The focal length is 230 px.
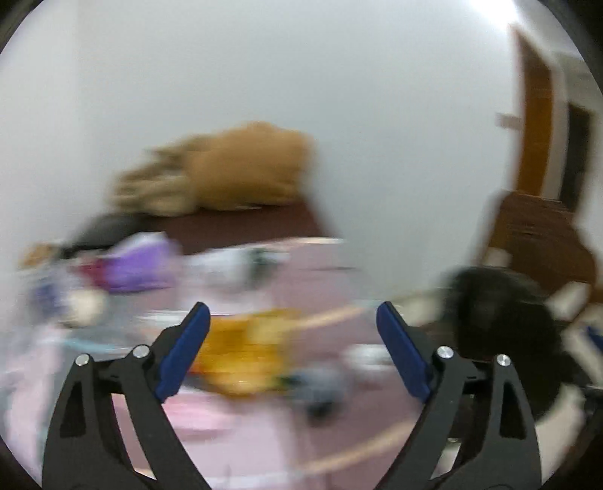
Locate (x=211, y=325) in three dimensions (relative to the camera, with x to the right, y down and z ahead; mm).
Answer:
(-81, 82, 211)

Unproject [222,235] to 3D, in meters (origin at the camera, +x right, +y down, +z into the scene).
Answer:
(-0.171, -0.018, 0.550)

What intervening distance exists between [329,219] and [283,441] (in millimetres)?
852

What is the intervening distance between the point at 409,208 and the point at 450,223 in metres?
0.336

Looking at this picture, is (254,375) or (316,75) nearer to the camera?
(254,375)

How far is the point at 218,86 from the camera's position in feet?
2.044

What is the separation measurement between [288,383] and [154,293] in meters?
0.317

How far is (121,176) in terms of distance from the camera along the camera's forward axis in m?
0.636

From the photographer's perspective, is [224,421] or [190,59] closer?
[224,421]

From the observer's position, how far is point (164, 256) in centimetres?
41.2

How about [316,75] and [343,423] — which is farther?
[316,75]

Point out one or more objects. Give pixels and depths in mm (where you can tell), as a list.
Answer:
- purple pack [140,260]: 365 mm
- black-lined trash bin [501,320]
- yellow snack bag [245,349]: 219 mm
- white wad [369,358]: 225 mm
- mauve table cloth [320,287]: 375 mm

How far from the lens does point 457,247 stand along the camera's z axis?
115.0 cm

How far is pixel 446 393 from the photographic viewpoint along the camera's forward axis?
0.047 metres

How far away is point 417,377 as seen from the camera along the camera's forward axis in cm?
6.4

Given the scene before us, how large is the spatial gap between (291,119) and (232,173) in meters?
0.306

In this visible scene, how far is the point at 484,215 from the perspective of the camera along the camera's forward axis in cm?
105.4

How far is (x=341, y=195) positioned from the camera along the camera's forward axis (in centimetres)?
90.0
